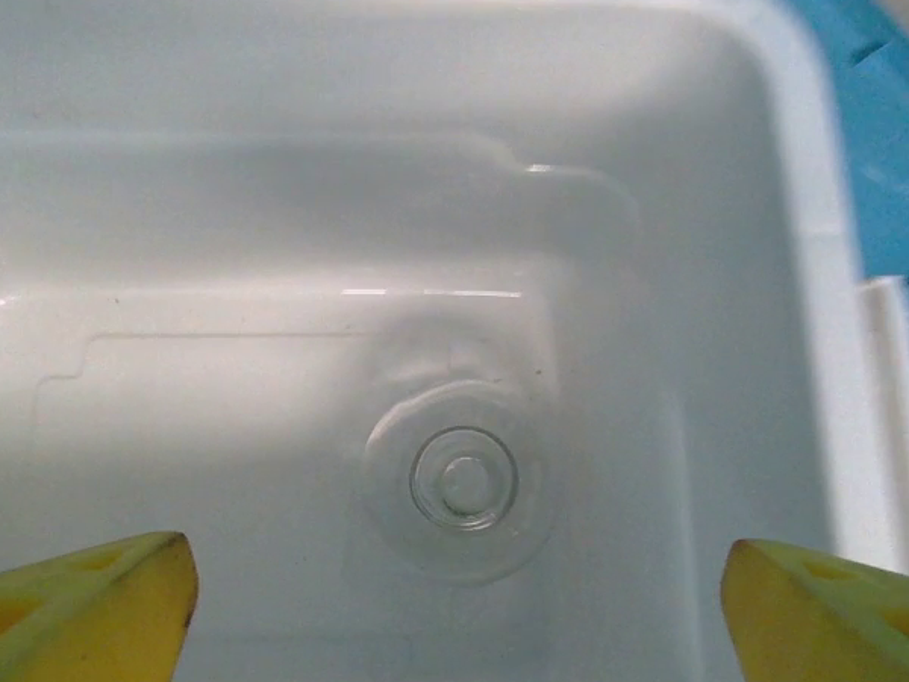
<question>In gripper coordinates, how is the white bin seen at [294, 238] offset from the fingertips, in cm?</question>
<answer>left by 6.6, up by 0.6 and forward by 16.4</answer>
